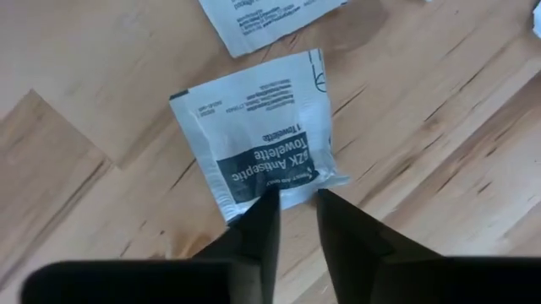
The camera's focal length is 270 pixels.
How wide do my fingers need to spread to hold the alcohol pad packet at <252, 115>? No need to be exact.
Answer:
approx. 54 millimeters
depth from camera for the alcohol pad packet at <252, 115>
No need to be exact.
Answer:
approx. 102 millimeters
